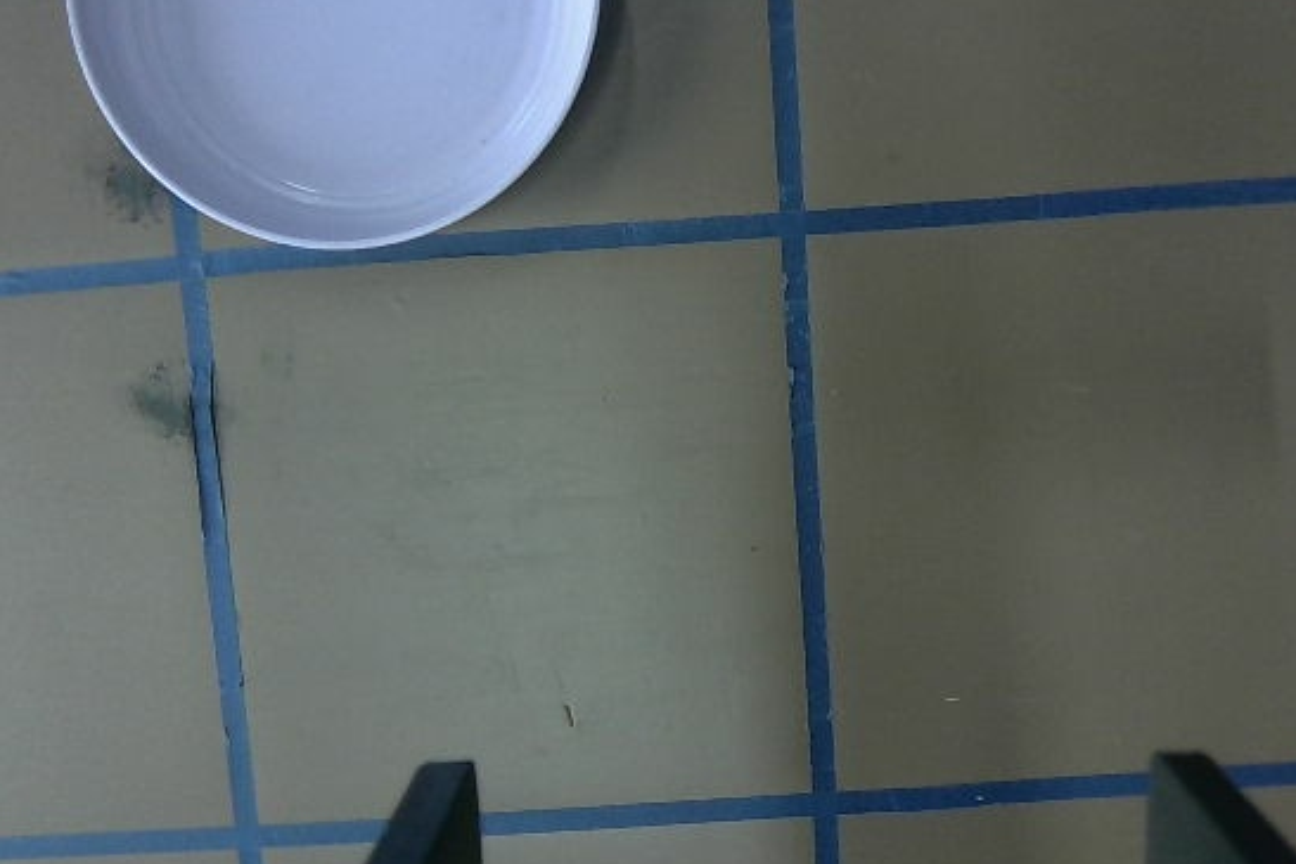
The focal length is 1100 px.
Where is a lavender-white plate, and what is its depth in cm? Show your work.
Location: (335, 31)
Opposite edges: (72, 34), (595, 34)
Apparent span = 595 - 72 = 523 px
Real span ≈ 19.5 cm
Distance = focal length · real span / apparent span = 1100 · 19.5 / 523 = 41.0 cm
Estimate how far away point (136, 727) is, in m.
0.456
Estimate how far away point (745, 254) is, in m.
0.436
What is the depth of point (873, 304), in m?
0.437
